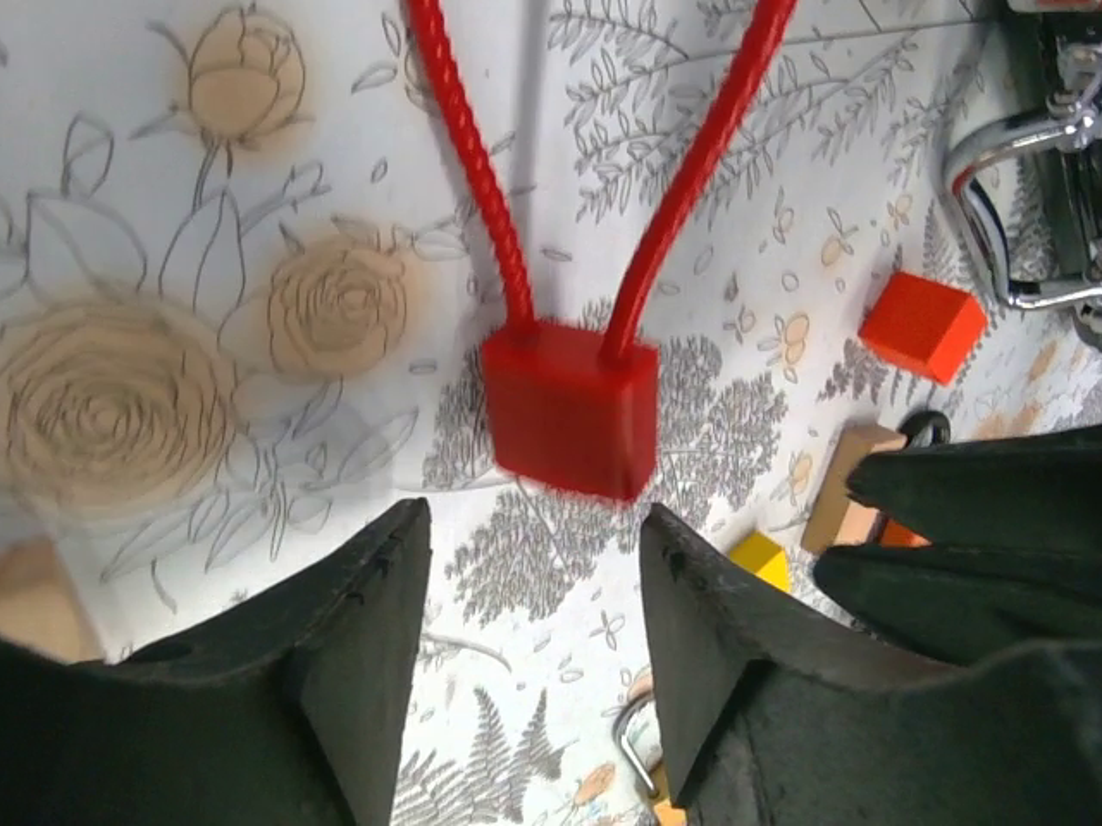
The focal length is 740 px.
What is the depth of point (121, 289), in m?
0.11
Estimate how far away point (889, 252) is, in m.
0.23
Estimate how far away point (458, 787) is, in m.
0.22
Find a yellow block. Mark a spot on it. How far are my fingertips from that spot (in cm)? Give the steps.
Where the fingertips would meet: at (529, 514), depth ~ 14.9 cm
Yellow block: at (758, 546), depth ~ 25.2 cm
Ahead = object depth - fingertip depth = 25.2 - 14.9 = 10.3 cm
Right of the fingertips ~ 7.6 cm
Down from the fingertips ~ 2.4 cm
Straight-line distance = sqrt(ahead**2 + right**2 + down**2) = sqrt(10.3**2 + 7.6**2 + 2.4**2) = 13.0 cm
